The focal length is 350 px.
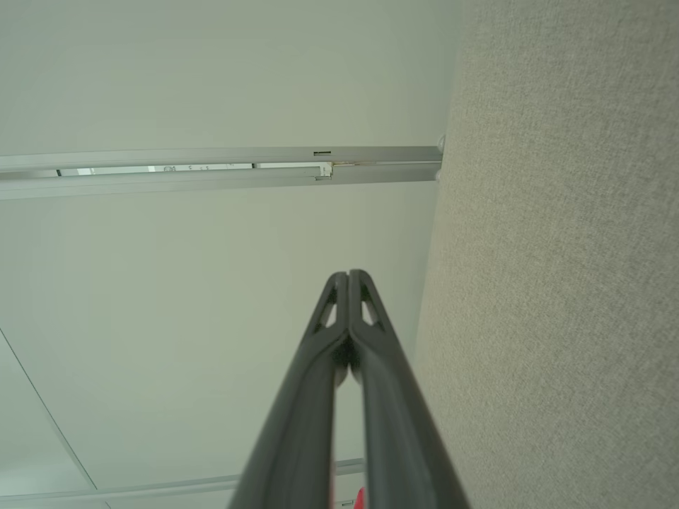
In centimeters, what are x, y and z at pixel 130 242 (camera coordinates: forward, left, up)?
(68.8, 42.0, 2.5)

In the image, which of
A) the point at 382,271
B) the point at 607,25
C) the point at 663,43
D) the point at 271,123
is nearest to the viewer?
the point at 663,43

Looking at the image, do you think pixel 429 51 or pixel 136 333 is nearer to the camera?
pixel 429 51

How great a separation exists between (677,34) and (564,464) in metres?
0.241

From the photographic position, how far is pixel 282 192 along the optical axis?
2.271 feet

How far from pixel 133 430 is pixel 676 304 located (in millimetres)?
1216

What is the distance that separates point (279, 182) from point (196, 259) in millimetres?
251

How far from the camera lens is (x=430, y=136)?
26.08 inches

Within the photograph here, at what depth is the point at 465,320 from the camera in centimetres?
34.9

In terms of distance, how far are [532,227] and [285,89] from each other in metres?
0.517

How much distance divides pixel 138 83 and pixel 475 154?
0.586 m

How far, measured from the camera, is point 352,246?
0.761 meters

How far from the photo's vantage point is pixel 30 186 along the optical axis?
0.600m

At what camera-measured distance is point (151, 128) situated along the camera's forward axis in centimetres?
63.2

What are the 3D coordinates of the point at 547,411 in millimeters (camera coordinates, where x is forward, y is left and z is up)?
(231, -139, -105)

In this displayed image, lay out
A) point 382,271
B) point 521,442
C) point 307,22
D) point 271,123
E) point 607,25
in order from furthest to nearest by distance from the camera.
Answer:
point 382,271
point 271,123
point 307,22
point 521,442
point 607,25

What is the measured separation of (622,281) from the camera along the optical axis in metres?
0.175

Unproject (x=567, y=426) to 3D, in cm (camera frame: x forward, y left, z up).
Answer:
(21.3, -14.2, -10.7)

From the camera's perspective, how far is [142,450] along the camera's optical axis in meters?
1.013

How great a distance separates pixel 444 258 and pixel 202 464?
1.025 metres

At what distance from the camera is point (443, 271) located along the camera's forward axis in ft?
1.344

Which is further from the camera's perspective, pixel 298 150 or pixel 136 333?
pixel 136 333
